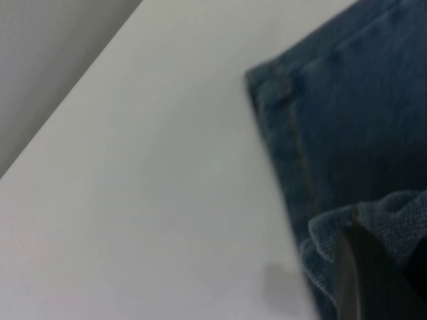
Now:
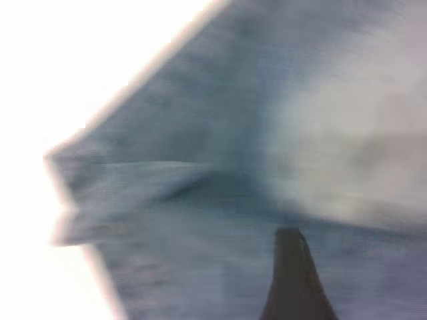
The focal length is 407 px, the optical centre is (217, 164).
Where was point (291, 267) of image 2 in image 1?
on the gripper
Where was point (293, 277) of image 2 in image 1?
on the gripper
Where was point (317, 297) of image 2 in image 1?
on the gripper
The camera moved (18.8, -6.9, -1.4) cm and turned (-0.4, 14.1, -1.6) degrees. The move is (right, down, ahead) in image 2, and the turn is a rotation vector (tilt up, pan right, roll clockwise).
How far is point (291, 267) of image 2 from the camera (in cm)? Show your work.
In image 1: it moves with the camera, so can't triangulate
Depth by eye ≈ 10.1 cm
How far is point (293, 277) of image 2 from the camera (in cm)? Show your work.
In image 1: it moves with the camera, so can't triangulate
Depth by eye ≈ 9.7 cm
